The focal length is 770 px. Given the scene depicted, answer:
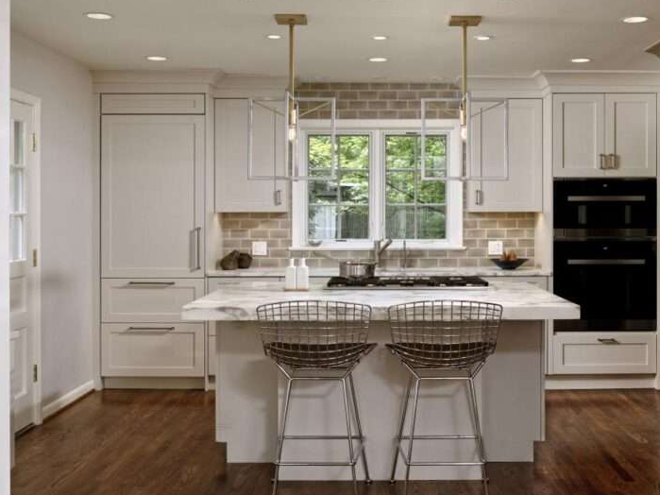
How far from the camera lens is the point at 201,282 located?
240 inches

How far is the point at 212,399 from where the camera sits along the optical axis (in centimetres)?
578

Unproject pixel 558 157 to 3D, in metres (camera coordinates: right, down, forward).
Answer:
(1.80, -0.71, 5.96)

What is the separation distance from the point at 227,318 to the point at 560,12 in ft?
7.96

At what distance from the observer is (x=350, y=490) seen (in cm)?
382

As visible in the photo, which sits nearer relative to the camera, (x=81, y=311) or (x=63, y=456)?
(x=63, y=456)

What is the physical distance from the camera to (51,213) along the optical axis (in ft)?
17.6

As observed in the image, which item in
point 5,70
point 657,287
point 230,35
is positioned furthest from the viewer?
point 657,287

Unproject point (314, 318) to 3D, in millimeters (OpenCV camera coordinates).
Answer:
(-72, 346, 3766)

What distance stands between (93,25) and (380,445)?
2919 mm

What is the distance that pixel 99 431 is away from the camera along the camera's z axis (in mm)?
4953

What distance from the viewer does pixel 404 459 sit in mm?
3867

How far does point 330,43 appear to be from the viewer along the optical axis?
499 centimetres

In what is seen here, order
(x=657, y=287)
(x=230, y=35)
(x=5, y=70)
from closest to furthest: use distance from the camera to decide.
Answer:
(x=5, y=70) < (x=230, y=35) < (x=657, y=287)

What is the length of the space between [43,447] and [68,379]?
112cm

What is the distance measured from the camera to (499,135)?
6.13m

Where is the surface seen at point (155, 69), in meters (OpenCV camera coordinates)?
(-1.33, -1.36, 5.93)

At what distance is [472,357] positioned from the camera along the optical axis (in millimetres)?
3584

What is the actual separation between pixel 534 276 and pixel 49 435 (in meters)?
3.59

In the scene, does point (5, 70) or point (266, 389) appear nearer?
point (5, 70)

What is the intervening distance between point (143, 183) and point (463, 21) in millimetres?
2950

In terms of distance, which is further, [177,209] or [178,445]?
[177,209]

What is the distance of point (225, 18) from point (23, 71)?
141 cm
